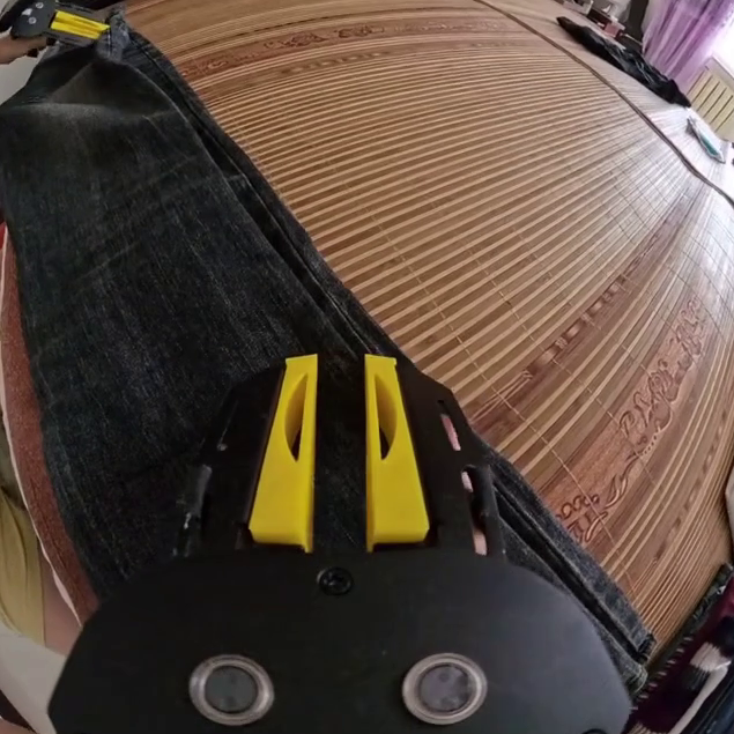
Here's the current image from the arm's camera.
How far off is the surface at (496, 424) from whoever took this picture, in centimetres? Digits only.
19.5
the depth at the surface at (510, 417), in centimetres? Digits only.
19.4
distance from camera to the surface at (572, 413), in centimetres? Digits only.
19.6
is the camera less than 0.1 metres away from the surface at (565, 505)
No
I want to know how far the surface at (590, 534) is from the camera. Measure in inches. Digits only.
7.0
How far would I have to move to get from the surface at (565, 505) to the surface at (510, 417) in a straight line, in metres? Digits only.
0.074
